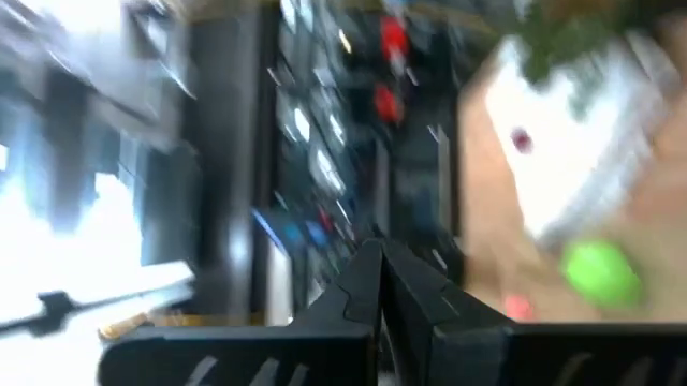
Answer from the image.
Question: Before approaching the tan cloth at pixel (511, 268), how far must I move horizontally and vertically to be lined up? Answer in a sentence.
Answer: Correction is 218 mm right and 215 mm down.

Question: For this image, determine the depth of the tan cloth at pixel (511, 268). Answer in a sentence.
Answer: That's 490 mm.

